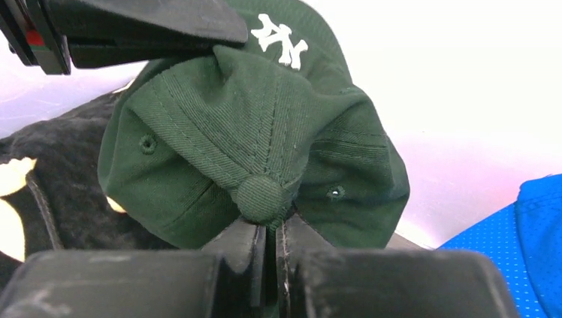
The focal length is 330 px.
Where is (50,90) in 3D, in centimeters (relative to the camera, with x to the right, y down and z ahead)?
(-37.9, -11.3, 52.5)

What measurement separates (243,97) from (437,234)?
669 mm

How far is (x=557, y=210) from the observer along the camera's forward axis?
208mm

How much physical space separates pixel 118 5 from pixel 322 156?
10.0cm

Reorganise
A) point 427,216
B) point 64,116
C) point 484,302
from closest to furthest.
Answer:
point 484,302, point 64,116, point 427,216

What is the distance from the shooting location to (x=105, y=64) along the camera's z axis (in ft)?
0.483

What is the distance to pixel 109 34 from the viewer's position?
0.417ft

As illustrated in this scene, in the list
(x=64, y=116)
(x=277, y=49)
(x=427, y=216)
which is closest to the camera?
(x=277, y=49)

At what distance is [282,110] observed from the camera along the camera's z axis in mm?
123

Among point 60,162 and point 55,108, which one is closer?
point 60,162

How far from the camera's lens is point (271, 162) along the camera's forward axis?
111 millimetres

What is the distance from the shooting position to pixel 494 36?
465mm

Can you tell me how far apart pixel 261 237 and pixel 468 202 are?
0.623 meters

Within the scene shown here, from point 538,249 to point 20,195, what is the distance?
52.6 centimetres

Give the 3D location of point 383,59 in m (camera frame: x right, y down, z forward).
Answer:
(0.181, -0.175, 0.574)

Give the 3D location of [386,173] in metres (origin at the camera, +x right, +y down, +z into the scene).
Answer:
(0.048, 0.007, 0.148)

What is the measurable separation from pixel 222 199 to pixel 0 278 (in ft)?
1.326

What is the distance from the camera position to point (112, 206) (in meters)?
0.453

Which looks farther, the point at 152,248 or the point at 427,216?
the point at 427,216

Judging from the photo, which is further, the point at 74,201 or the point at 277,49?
the point at 74,201

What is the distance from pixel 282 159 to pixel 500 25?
496 millimetres

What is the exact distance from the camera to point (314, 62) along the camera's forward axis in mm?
182

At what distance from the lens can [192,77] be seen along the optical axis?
0.433 ft
